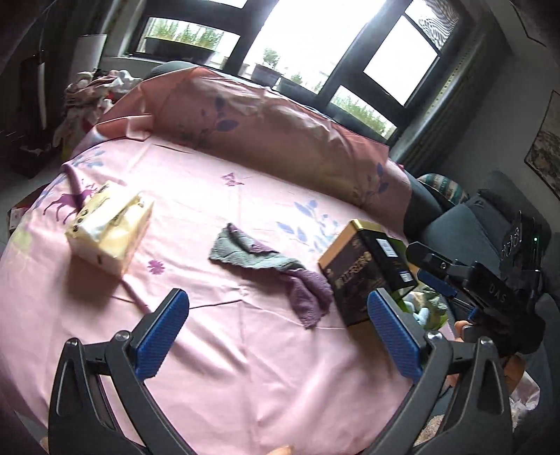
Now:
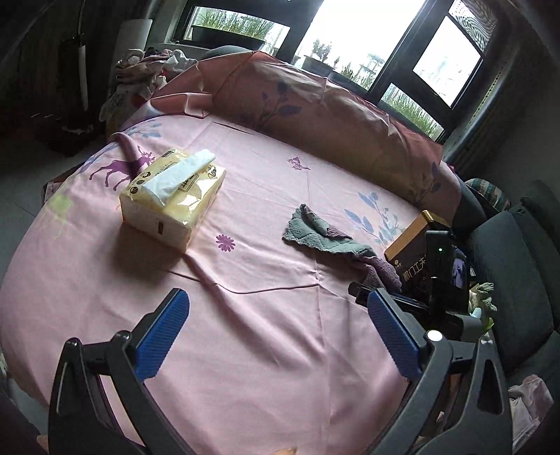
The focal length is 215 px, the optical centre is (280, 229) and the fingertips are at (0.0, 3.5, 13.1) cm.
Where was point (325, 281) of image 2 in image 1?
[249, 295]
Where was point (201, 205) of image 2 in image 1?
[129, 237]
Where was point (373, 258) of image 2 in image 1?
[299, 270]
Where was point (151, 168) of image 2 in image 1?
[89, 205]
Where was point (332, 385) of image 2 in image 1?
[258, 391]
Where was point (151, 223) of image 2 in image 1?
[91, 256]
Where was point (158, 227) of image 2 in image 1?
[97, 259]
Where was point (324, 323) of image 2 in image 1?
[248, 335]
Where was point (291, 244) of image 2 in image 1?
[217, 263]
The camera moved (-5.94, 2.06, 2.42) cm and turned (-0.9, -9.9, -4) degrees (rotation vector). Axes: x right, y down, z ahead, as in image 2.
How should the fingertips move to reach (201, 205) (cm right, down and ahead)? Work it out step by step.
In image 1: (129, 237)
Lens distortion: too large to triangulate
Depth ≈ 21.7 cm
Right of the camera ≈ -8.5 cm
Down from the camera ≈ -2.5 cm
From the fingertips = (right, down, depth) − fingertips = (-8.5, -2.5, 21.7) − (0.0, 3.5, 13.1) = (-8.5, -6.0, 8.6) cm
If I closed now, would that point be between the fingertips? no
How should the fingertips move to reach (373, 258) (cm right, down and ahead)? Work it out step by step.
In image 1: (299, 270)
Lens distortion: too large to triangulate
Depth ≈ 30.4 cm
Right of the camera ≈ 14.2 cm
Down from the camera ≈ 4.5 cm
From the fingertips = (right, down, depth) − fingertips = (14.2, 4.5, 30.4) − (0.0, 3.5, 13.1) = (14.2, 1.0, 17.3) cm
If I closed now, would that point be between the fingertips? no
